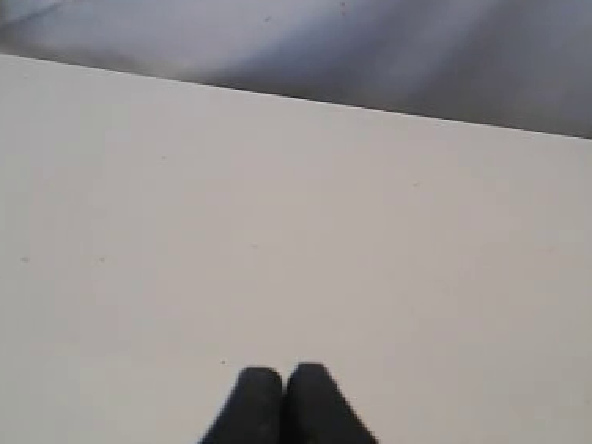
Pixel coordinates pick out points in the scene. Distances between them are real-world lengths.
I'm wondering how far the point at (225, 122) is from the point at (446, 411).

around 33.0 cm

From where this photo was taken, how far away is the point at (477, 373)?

around 40.4 cm

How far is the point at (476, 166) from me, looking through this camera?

around 61.4 cm

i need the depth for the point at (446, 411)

around 37.8 cm

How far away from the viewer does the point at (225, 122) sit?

around 62.6 cm

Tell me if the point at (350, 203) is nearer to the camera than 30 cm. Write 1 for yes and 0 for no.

0

